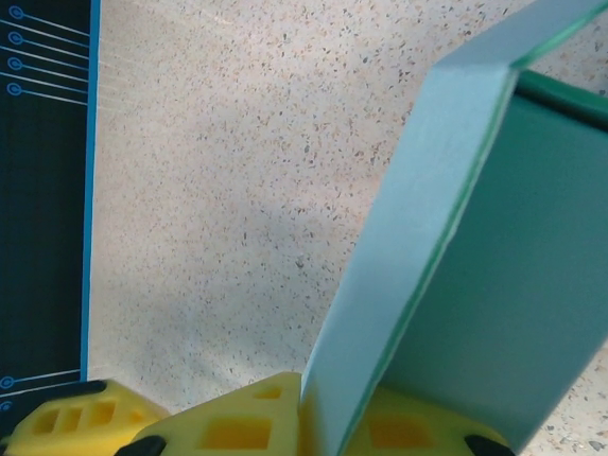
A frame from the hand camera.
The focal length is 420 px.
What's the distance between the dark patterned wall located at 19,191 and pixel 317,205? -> 22.0 inches
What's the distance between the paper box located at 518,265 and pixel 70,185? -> 28.4 inches
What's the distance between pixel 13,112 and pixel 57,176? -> 4.1 inches
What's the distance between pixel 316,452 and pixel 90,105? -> 28.8 inches
